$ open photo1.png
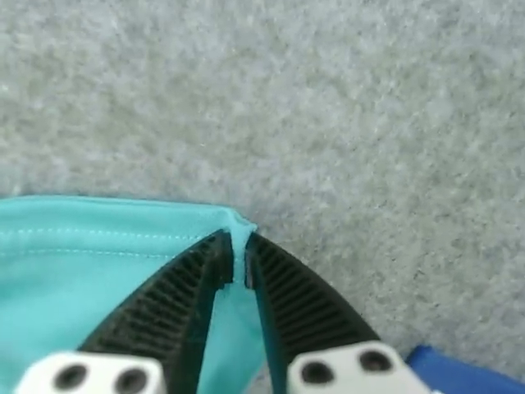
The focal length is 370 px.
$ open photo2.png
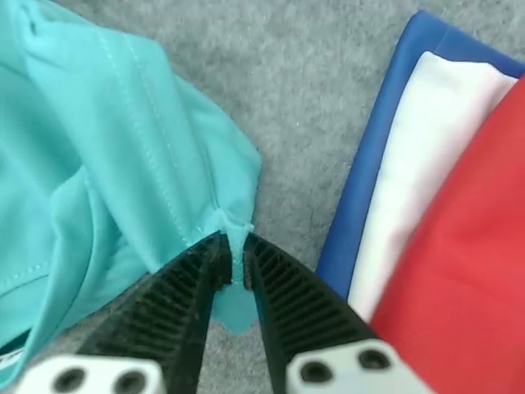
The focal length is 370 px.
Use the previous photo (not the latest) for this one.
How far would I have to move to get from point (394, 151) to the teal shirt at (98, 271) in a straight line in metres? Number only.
0.104
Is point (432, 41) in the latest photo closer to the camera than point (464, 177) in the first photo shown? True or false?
False
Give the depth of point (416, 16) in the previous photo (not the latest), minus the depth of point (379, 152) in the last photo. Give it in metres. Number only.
-0.030
